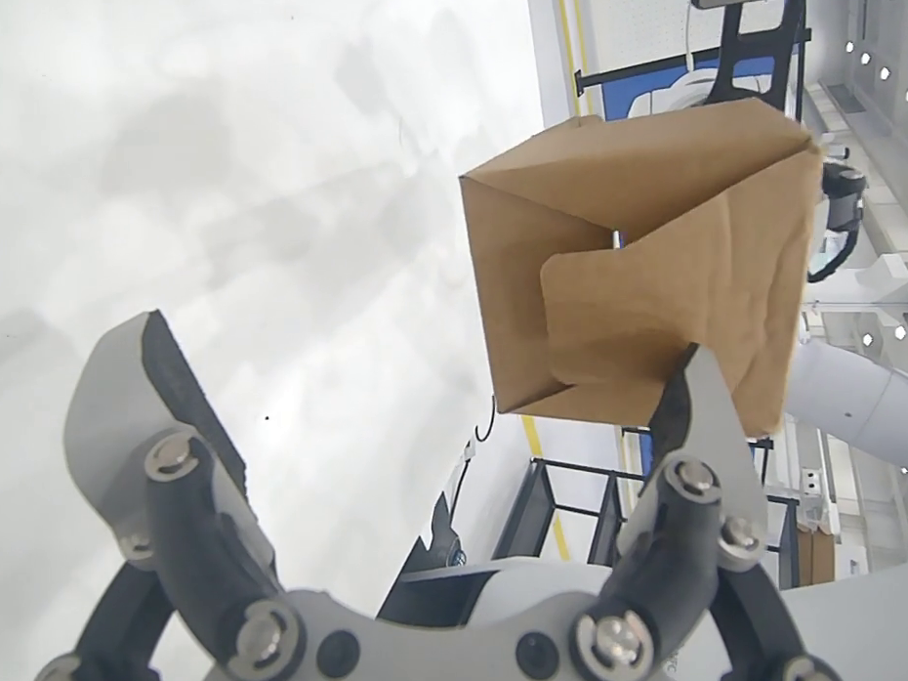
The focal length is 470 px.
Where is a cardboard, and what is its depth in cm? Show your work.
Pixel: (708, 193)
Opposite edges: (470, 242), (804, 272)
Size in pixels = √((804 - 470)² + (272 - 242)²) = 335 px
Actual size ≈ 8.5 cm
Depth = focal length × actual size / size in pixels = 470 × 8.5 / 335 = 11.9 cm
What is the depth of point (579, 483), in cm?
265.3
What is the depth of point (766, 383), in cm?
12.2
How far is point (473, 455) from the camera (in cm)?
178.1
